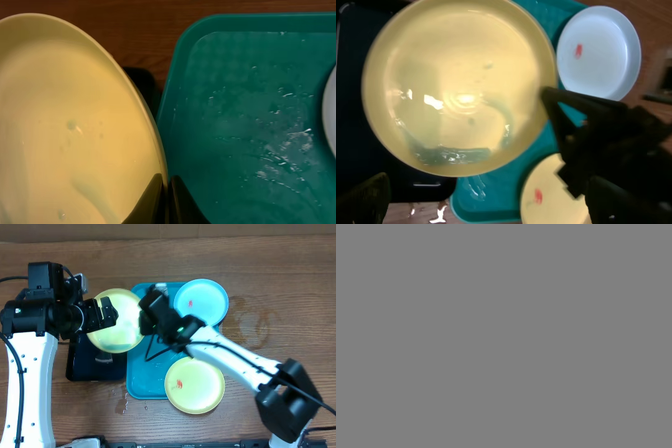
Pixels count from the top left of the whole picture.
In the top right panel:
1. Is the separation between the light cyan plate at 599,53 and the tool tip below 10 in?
no
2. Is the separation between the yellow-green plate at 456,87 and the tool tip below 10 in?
yes
